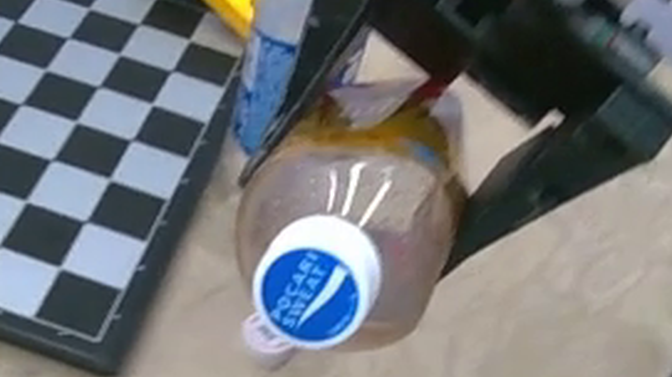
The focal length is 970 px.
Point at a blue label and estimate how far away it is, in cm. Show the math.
Location: (308, 288)
Endpoints: (261, 296), (360, 296)
Apparent size = 360 - 261 = 99 px
True size ≈ 2.5 cm
Distance from the camera = focal length × true size / apparent size = 970 × 2.5 / 99 = 24.5 cm
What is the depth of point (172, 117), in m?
0.59
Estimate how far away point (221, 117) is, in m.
0.59
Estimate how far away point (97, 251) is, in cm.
51.8
